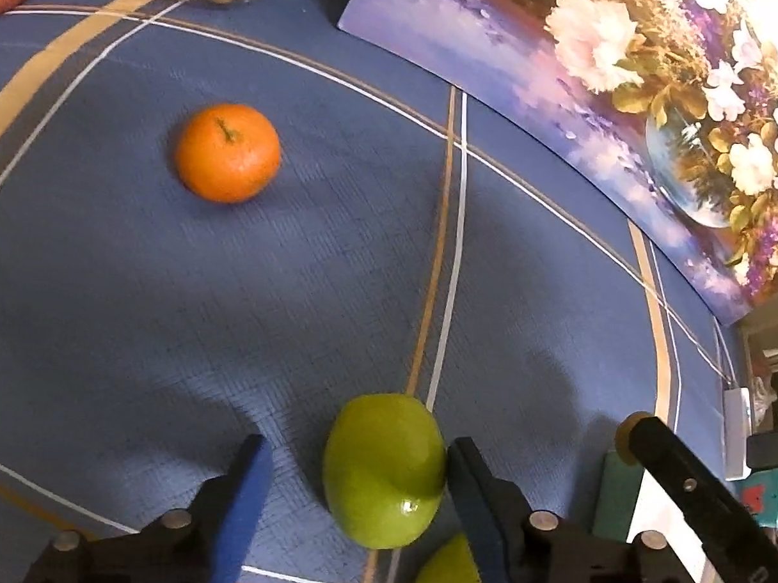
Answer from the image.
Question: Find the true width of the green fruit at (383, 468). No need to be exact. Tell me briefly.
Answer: The real width of the green fruit at (383, 468) is roughly 4 cm.

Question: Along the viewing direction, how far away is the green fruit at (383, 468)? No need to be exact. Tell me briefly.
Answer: The camera sees the green fruit at (383, 468) at a depth of 11 cm.

